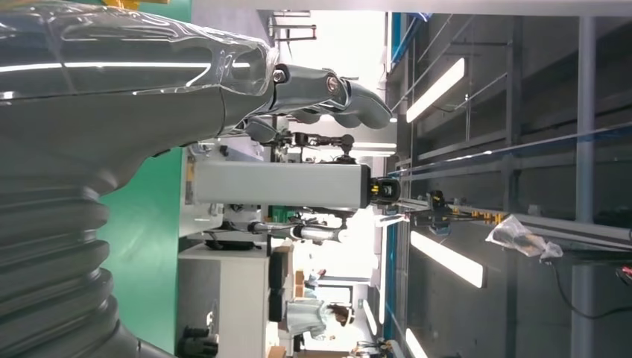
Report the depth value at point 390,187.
2.15m

